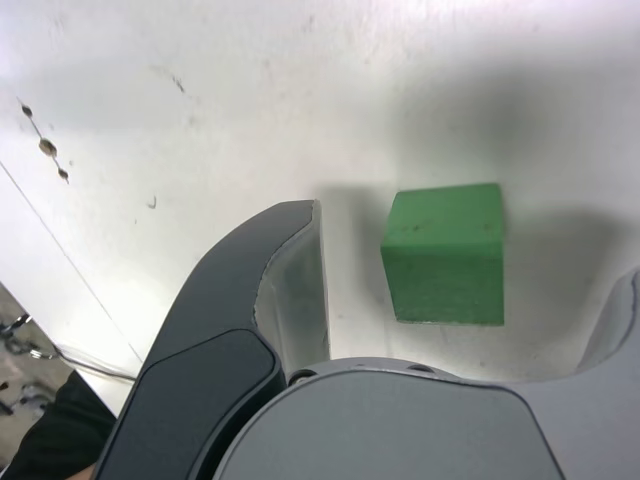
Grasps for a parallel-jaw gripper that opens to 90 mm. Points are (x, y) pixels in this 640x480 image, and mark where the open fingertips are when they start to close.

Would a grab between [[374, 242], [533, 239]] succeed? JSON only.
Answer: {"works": true}

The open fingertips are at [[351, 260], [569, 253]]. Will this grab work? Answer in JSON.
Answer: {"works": true}

